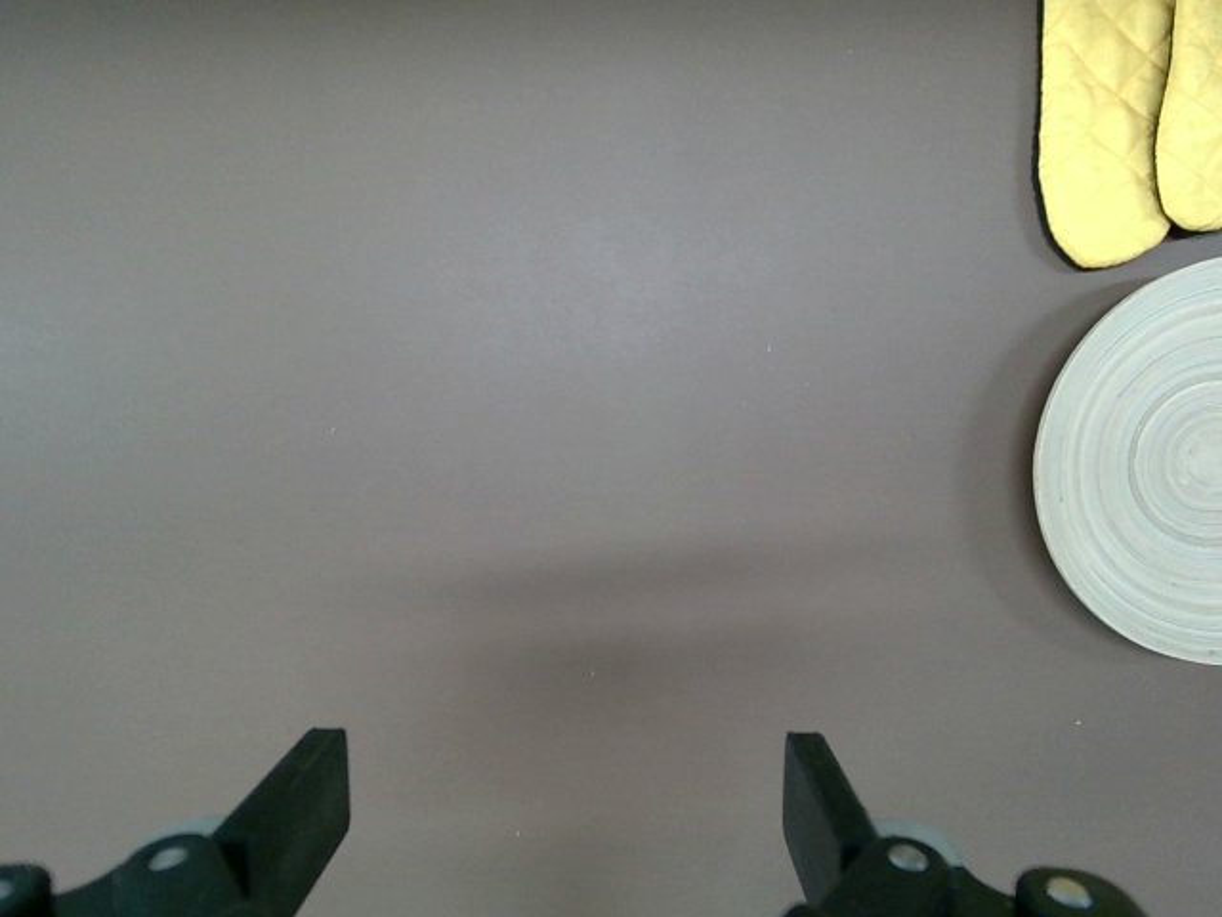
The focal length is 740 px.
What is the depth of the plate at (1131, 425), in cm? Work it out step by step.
Physical span ~ 24.6 cm
Edge pixels: (1127, 298), (1127, 637)
Apparent span = 637 - 298 = 339 px
Depth = focal length * physical span / apparent span = 740 * 24.6 / 339 = 53.7 cm
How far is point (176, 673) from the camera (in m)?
0.593
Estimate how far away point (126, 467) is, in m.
0.579
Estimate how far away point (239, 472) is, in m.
0.576
